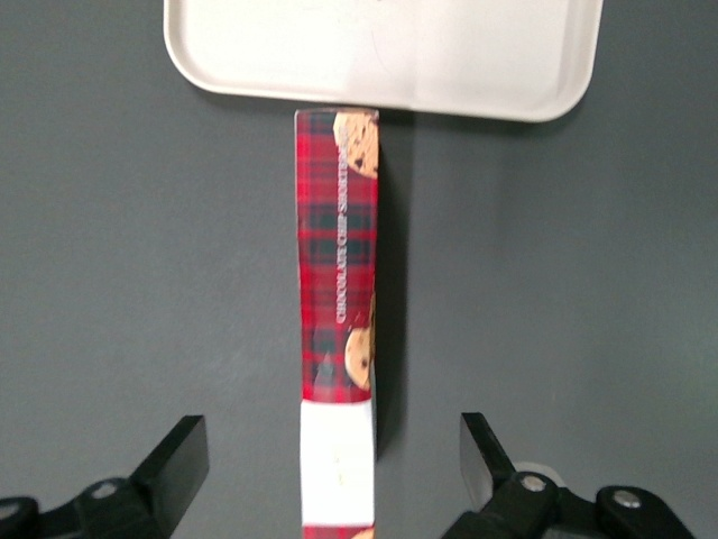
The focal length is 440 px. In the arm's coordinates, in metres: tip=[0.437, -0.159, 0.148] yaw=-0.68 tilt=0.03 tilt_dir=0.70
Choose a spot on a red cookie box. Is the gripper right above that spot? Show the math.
Red cookie box: at (337, 316)
Where the gripper would land: (336, 368)
Error right in the picture ≈ 0.001 m
Error up in the picture ≈ 0.027 m
Picture right, in the arm's axes = (cos(yaw), sin(yaw)) = (cos(-0.68), sin(-0.68)) = (0.778, -0.629)
Picture up, in the arm's axes = (-sin(yaw), cos(yaw)) = (0.629, 0.778)
Move = error right × picture right + error up × picture up = 0.001 × (0.778, -0.629) + 0.027 × (0.629, 0.778) = (0.018, 0.020) m
New position = tip + move = (0.437, -0.159) + (0.018, 0.020) = (0.455, -0.139) m
Distance to move = √(0.018² + 0.020²) = 0.027 m
Lined up (within 0.02 m)? 0.027 ≥ 0.02, so no
